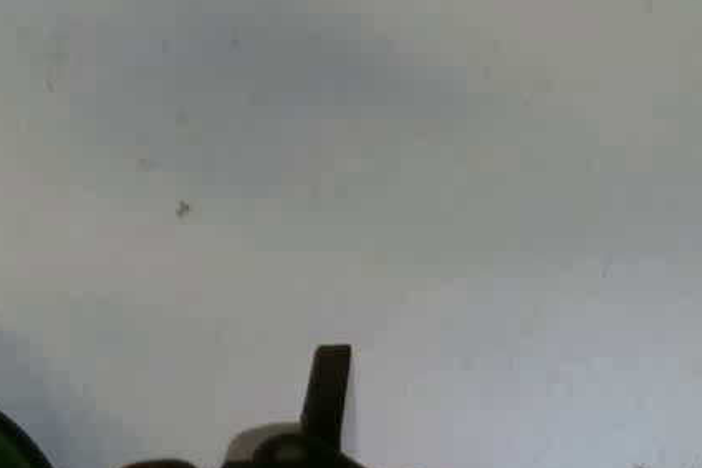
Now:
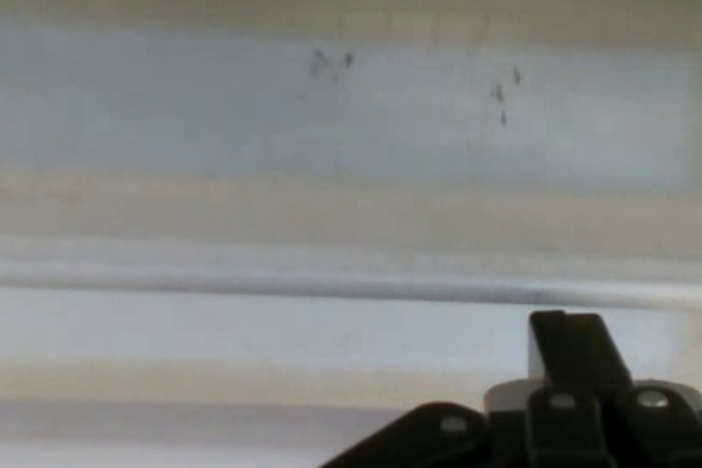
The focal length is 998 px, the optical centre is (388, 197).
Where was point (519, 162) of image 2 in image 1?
[688, 9]
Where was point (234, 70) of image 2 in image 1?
out of view
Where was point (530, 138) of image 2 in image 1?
out of view
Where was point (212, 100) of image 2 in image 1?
out of view
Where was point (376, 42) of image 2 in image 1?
out of view
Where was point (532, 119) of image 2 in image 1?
out of view
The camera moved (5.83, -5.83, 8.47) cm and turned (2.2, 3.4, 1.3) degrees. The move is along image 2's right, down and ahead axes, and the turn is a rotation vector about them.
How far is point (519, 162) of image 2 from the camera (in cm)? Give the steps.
Same point in image 1: (688, 9)
Lens distortion: small
Without the rotation = (688, 9) rotated by (-2.2, -3.4, -1.3) degrees = (619, 45)
Parallax in y = 45 - 162 = -117 px
Pixels from centre = 45 - 197 = -152 px
Depth = (focal length * move down - pixels from centre * move ahead) / parallax = (998 * (-5.83) - (-152) * 8.47) / (-117) = (-5818.34 - (-1287.44)) / (-117) = -4530.9 / (-117) = 38.7 cm
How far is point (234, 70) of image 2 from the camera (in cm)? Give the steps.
Same point in image 1: out of view, so can't triangulate
Depth: about 40.3 cm
